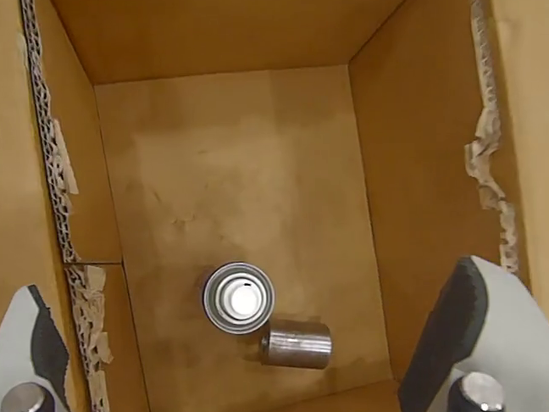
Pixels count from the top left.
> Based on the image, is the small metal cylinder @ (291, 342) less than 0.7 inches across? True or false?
false
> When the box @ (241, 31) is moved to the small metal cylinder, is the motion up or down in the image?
down
